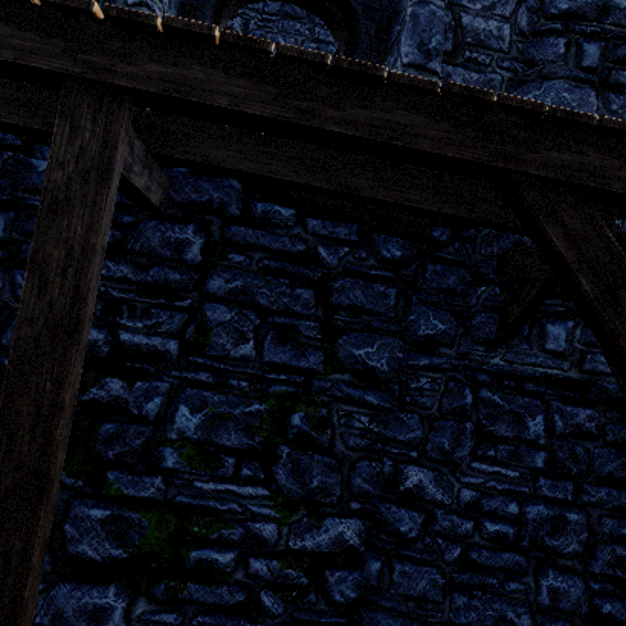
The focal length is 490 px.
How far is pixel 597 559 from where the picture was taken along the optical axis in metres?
5.20

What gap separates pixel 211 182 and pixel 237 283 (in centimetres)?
114

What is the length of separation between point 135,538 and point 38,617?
99 cm

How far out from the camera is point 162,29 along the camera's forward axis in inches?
98.2

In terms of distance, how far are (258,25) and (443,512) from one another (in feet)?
43.0

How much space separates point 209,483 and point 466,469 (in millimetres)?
2594

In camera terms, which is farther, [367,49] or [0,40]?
[367,49]

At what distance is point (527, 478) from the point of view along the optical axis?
17.3 feet

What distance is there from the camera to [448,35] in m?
5.70

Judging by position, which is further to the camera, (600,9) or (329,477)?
(600,9)

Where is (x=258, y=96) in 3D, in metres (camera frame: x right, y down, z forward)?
(-0.30, -1.19, 2.60)

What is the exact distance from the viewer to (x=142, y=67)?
8.21 ft

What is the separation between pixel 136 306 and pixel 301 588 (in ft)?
10.5

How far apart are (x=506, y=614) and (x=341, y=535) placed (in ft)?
5.60

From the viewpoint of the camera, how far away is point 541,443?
5302mm

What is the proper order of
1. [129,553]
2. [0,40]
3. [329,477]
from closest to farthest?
[0,40] < [129,553] < [329,477]

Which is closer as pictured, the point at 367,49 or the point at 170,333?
the point at 170,333

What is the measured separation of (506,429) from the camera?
17.4 feet

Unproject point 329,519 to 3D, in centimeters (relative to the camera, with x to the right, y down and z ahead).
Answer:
(14, 203, 497)

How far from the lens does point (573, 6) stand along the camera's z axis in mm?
5665

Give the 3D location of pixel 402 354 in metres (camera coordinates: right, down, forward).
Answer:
(0.94, 0.44, 5.38)

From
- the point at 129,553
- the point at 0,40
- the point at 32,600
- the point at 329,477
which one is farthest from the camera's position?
the point at 329,477

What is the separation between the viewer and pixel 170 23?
2442 millimetres
